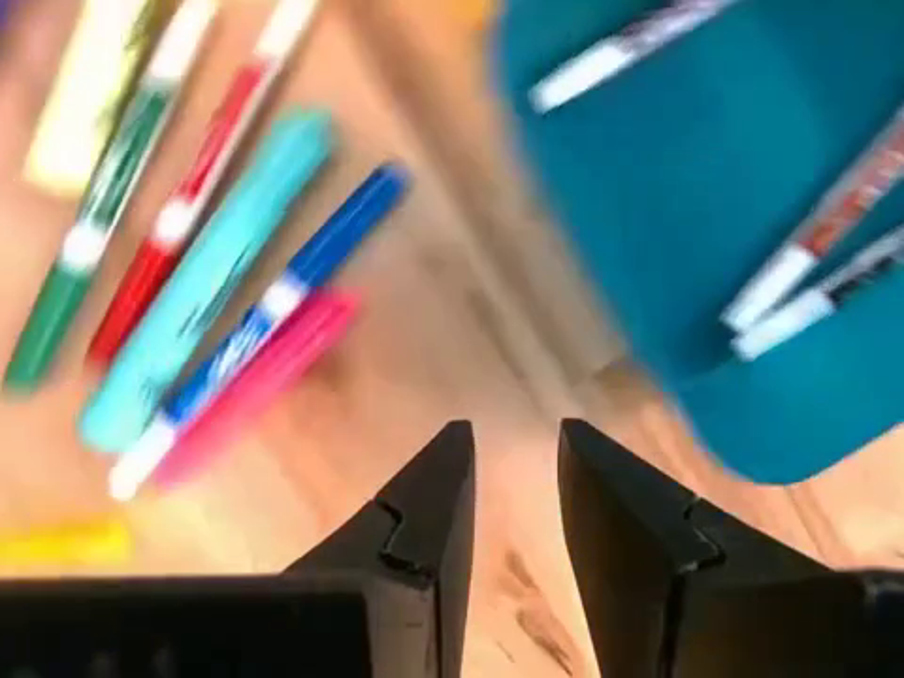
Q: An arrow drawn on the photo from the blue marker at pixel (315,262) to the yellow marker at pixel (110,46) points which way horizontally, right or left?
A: left
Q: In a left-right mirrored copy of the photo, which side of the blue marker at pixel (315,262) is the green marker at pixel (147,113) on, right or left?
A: right
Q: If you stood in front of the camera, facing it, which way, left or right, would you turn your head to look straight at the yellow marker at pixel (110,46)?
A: right
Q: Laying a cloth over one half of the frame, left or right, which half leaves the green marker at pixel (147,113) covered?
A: left
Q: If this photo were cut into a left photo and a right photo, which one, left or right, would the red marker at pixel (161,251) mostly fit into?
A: left
